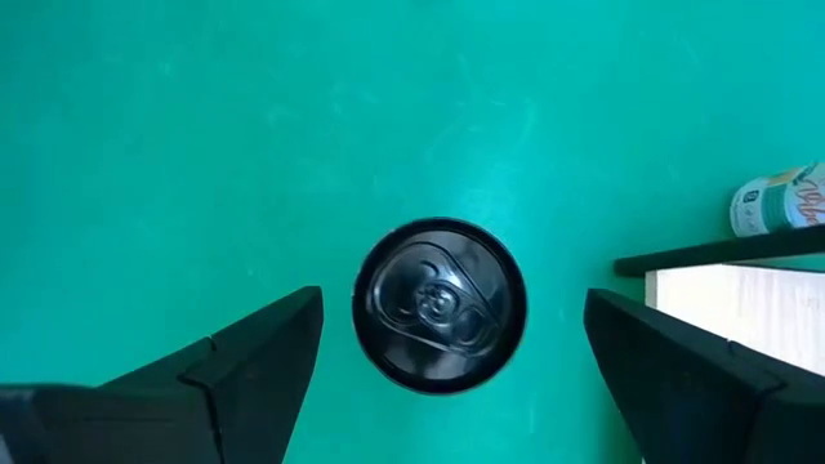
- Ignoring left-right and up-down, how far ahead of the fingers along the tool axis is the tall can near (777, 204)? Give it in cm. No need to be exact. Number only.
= 16
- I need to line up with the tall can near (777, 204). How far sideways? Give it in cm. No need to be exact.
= right: 22
